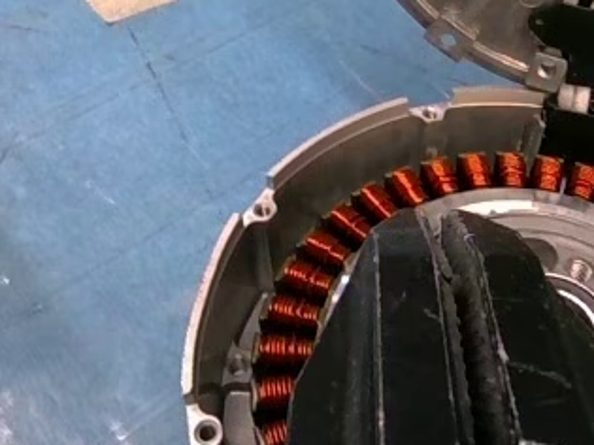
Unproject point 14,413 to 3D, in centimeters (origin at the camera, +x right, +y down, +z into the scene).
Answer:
(-4.5, 3.1, 12.7)

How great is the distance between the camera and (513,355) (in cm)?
6.6

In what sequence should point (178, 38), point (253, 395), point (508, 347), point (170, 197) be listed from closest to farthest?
point (508, 347), point (253, 395), point (170, 197), point (178, 38)

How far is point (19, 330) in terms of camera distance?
136 millimetres

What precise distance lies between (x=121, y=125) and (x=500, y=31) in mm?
87

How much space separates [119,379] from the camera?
130 millimetres

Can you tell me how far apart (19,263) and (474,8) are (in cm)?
9.5

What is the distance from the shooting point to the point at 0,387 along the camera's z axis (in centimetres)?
13.0

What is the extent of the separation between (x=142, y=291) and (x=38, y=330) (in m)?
0.019

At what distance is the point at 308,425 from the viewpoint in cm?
6.6

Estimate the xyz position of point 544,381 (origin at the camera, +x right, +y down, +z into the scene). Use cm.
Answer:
(2.1, 1.4, 6.4)

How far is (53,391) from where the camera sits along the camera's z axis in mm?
129

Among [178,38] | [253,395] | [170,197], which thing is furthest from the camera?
[178,38]

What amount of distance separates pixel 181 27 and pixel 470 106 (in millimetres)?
92

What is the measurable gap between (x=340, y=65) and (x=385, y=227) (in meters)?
0.089

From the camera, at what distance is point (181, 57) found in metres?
0.183

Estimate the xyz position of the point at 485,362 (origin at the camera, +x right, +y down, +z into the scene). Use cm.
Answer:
(1.7, 1.2, 6.6)

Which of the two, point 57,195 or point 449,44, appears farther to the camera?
point 57,195

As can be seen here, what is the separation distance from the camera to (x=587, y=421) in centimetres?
6.2

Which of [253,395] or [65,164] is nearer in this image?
[253,395]

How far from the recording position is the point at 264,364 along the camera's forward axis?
0.107 metres

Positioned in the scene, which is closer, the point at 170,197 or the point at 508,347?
the point at 508,347

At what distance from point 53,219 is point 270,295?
56mm
